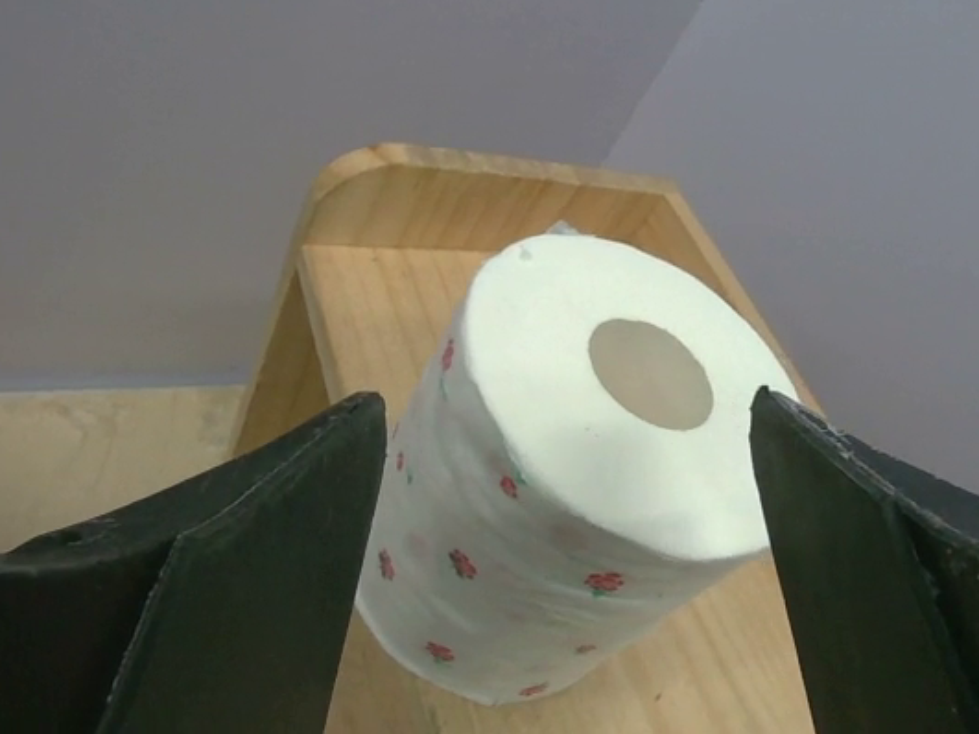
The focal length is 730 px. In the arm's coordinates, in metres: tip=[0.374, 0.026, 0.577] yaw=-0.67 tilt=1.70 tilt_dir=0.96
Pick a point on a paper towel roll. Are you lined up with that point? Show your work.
Paper towel roll: pixel (568, 480)
Spot straight below the gripper: (500, 481)
Offset right in the picture ≈ 0.012 m
Offset up in the picture ≈ -0.004 m
Picture right, in the arm's axes = (cos(yaw), sin(yaw)) = (cos(-0.67), sin(-0.67)) = (0.784, -0.621)
Picture up, in the arm's axes = (-sin(yaw), cos(yaw)) = (0.621, 0.784)
Move = offset right × picture right + offset up × picture up = 0.012 × (0.784, -0.621) + (-0.004) × (0.621, 0.784) = (0.007, -0.011) m
New position = tip + move = (0.374, 0.026) + (0.007, -0.011) = (0.381, 0.015) m
Distance to move = √(0.007² + (-0.011)²) = 0.013 m
Lined up (within 0.02 m)? 0.013 < 0.02, so yes
